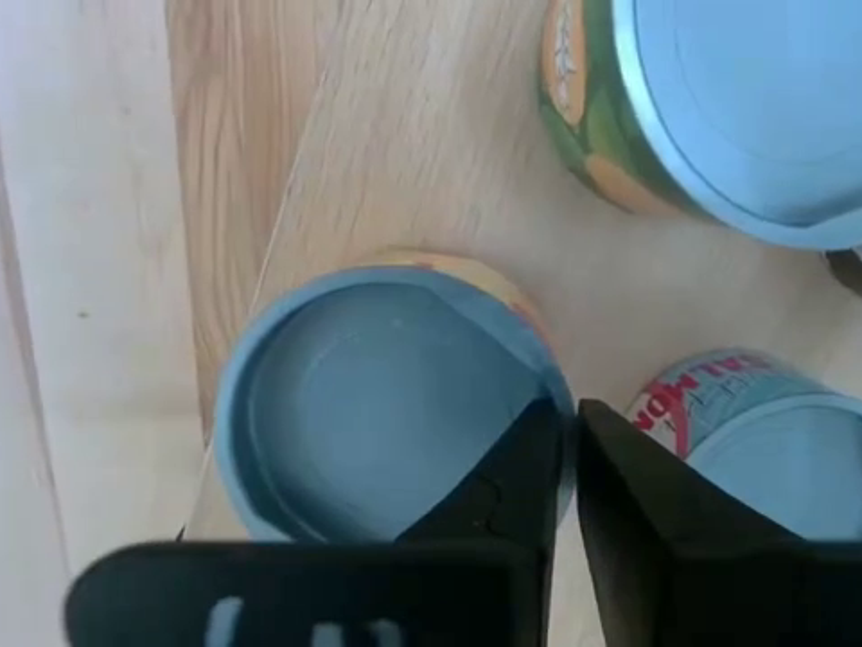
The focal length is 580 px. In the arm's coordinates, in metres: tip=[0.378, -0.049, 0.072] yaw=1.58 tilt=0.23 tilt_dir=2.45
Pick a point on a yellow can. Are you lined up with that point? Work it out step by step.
Yellow can: at (370, 405)
Spot straight below the gripper: (507, 338)
Gap right in the image ~ -0.037 m
Gap up in the image ~ 0.002 m
Image right, in the arm's axes = (cos(yaw), sin(yaw)) = (cos(1.58), sin(1.58)) = (-0.009, 1.000)
Image up, in the arm's axes = (-sin(yaw), cos(yaw)) = (-1.000, -0.009)
Move = gap right * image right + gap up * image up = -0.037 * (-0.009, 1.000) + 0.002 * (-1.000, -0.009) = (-0.002, -0.037) m
New position = tip + move = (0.378, -0.049) + (-0.002, -0.037) = (0.376, -0.086) m
Distance to move = sqrt((-0.002)**2 + (-0.037)**2) = 0.037 m
Lined up (within 0.02 m)? 0.037 >= 0.02, so no
